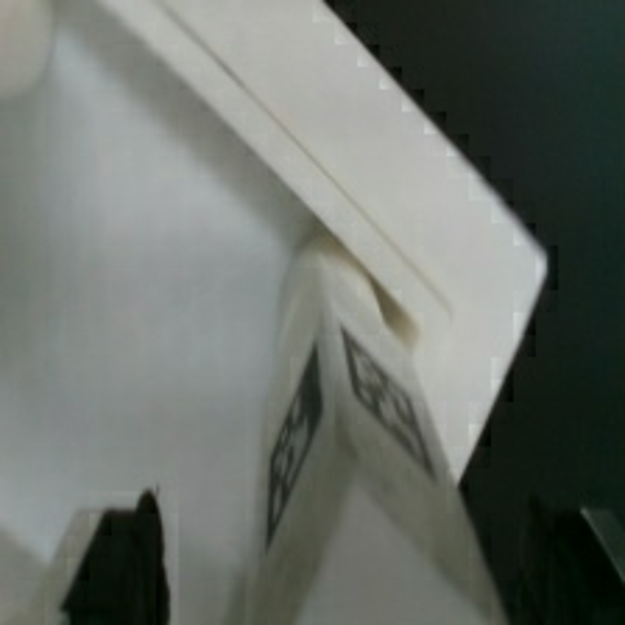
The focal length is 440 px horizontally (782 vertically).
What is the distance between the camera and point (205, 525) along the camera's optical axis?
17.1cm

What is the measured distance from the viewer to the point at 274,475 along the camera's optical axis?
96 millimetres

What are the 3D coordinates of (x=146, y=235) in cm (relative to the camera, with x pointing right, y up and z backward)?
(-5.8, 1.4, -15.0)

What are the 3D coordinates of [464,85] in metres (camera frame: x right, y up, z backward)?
(0.049, 0.042, -0.147)

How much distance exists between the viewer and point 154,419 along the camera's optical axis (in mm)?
163

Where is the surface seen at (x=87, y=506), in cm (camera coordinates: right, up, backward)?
(-8.7, -4.2, -16.8)

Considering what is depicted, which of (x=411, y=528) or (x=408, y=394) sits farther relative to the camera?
(x=408, y=394)

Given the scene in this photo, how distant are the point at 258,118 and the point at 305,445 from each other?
0.186ft

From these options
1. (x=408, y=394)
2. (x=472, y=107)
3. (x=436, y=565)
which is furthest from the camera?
(x=472, y=107)

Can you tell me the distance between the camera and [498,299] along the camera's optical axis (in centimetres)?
13.1

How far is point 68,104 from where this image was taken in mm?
141

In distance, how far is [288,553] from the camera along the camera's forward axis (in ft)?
0.25

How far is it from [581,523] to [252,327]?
0.11m

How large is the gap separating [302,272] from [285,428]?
0.04m

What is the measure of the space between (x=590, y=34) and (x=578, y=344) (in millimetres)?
62

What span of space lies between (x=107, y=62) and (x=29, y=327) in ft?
0.20

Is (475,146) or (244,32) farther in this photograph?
(475,146)

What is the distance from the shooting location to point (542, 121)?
0.15 m

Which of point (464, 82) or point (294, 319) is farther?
point (464, 82)

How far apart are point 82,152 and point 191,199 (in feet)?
0.12

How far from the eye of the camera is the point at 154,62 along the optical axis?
14.0 cm

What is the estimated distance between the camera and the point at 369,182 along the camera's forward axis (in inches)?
4.84

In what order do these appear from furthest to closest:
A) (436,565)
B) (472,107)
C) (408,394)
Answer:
1. (472,107)
2. (408,394)
3. (436,565)
